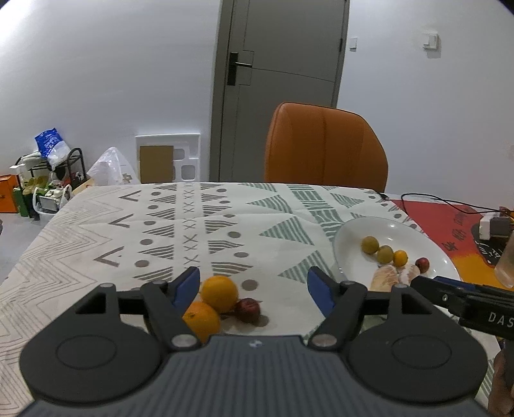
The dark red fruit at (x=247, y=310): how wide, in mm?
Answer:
~28 mm
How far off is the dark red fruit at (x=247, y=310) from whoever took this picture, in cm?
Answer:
~22 cm
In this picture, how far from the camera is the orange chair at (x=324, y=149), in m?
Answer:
~0.77 m
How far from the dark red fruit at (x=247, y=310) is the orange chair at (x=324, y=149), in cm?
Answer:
~68 cm
